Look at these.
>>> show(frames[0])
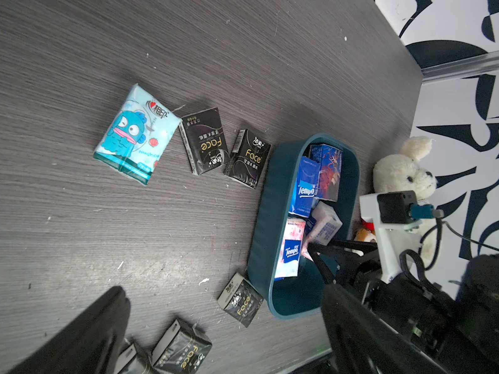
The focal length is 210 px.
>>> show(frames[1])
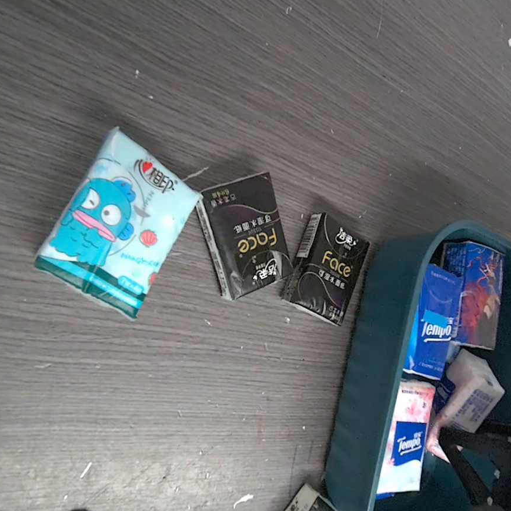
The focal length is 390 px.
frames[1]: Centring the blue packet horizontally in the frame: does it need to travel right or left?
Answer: Right
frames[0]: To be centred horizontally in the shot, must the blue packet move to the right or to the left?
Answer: Right
